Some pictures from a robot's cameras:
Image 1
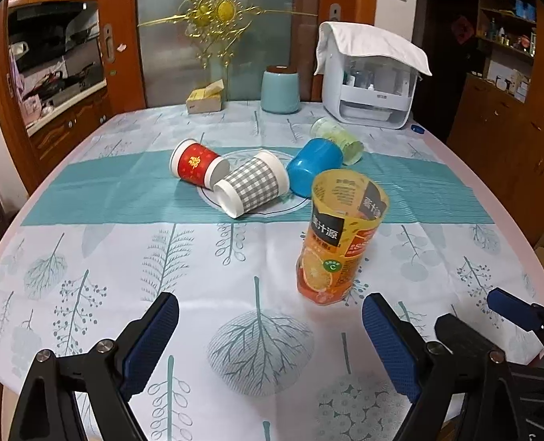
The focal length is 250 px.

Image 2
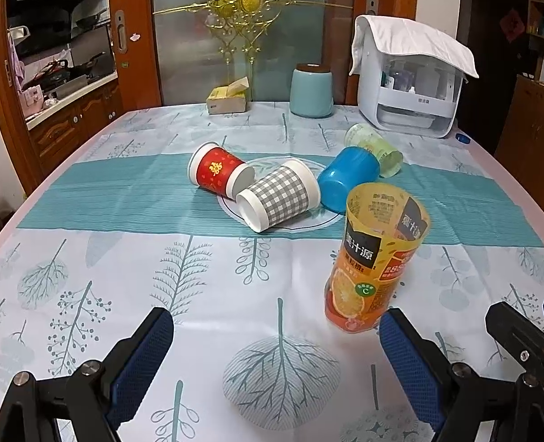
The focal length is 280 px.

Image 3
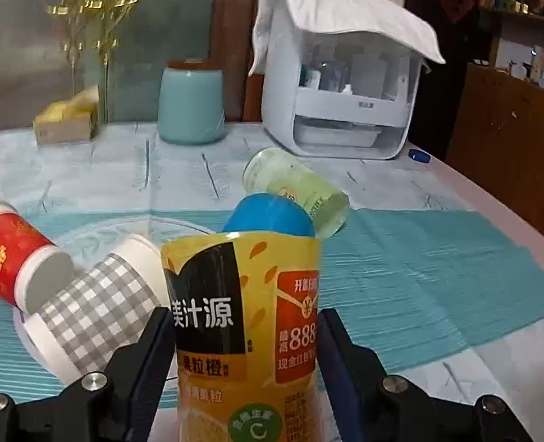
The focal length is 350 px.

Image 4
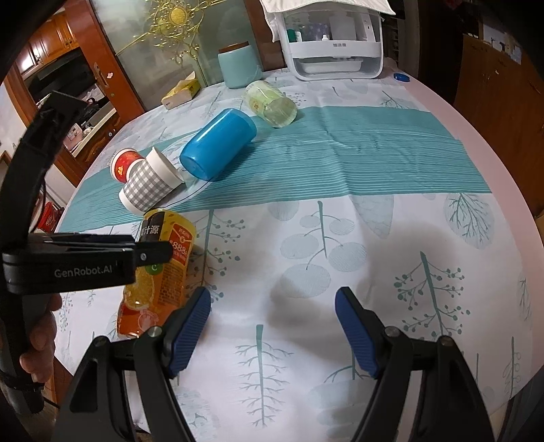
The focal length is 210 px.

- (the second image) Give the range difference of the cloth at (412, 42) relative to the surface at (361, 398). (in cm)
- 28 cm.
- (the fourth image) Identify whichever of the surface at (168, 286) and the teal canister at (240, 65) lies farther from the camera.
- The teal canister at (240, 65) is more distant.
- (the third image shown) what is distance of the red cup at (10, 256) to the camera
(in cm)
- I'd estimate 18 cm.
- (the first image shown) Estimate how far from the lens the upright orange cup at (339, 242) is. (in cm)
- Approximately 18 cm.
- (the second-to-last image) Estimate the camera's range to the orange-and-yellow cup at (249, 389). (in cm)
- Estimated at 9 cm.
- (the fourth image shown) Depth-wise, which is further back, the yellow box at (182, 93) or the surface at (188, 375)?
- Farther: the yellow box at (182, 93)
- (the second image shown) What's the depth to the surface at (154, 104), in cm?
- It's 79 cm away.
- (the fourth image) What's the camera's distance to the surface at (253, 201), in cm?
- Roughly 24 cm from the viewpoint.
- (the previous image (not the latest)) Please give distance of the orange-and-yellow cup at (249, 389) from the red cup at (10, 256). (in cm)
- approx 18 cm
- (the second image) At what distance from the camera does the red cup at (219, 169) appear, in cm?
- Roughly 36 cm.
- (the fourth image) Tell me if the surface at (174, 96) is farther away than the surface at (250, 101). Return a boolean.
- true
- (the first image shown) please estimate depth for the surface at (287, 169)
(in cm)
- 35 cm, roughly.
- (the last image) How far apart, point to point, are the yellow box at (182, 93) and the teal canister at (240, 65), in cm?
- About 21 cm, straight-line.
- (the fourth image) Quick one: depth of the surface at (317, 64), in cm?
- It's about 38 cm away.
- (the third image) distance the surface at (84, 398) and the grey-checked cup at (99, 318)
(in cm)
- 9 cm
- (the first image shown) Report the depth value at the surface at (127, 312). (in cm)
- 22 cm, roughly.
